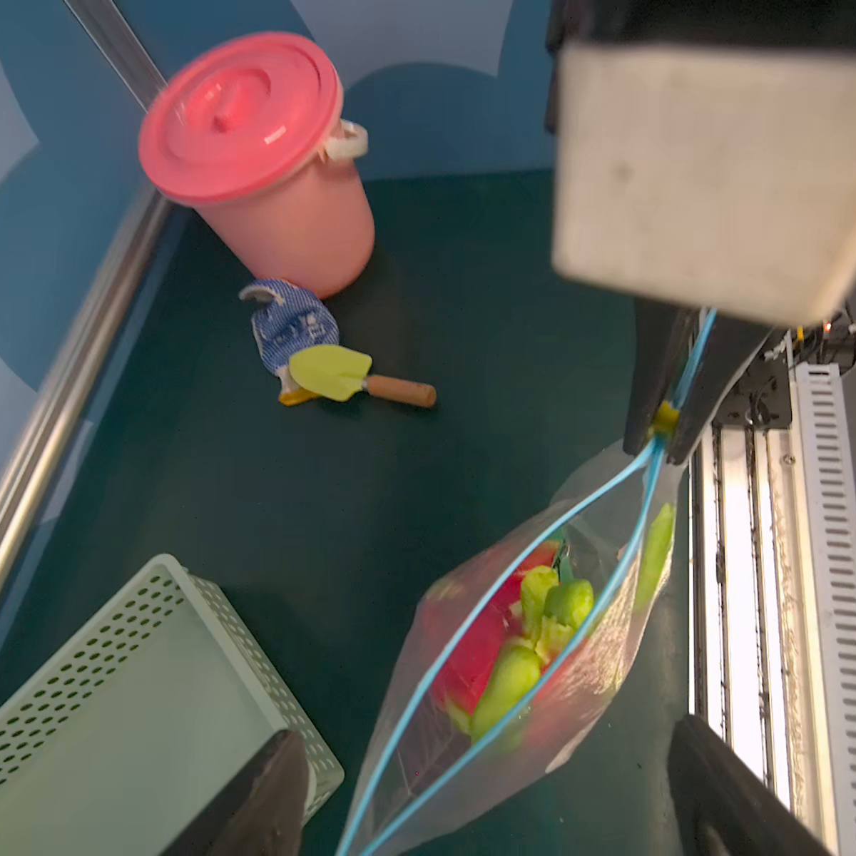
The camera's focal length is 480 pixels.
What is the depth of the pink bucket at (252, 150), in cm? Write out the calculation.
Physical span ≈ 18.6 cm
Opposite edges: (216, 231), (342, 90)
Span in pixels = √((342 - 216)² + (231 - 90)²) = 189 px
Distance from the camera = focal length · physical span / span in pixels = 480 · 18.6 / 189 = 47.2 cm
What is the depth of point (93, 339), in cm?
56.8
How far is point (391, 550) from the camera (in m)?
0.484
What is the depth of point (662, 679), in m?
0.407
